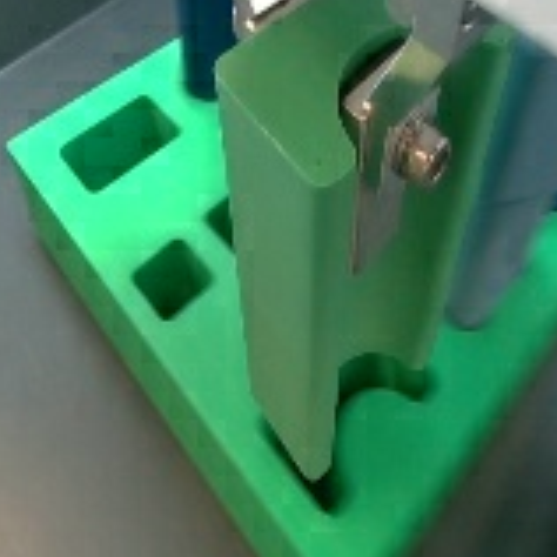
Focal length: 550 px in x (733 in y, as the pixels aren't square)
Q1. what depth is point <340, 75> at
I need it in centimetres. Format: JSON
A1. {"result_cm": 12}

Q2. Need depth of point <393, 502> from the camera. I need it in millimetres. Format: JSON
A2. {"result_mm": 185}

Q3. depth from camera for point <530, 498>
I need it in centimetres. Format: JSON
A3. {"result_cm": 24}

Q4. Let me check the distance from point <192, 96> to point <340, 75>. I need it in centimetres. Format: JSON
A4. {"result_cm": 19}

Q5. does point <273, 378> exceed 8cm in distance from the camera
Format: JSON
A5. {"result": true}

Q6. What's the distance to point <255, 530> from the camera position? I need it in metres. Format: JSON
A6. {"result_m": 0.21}

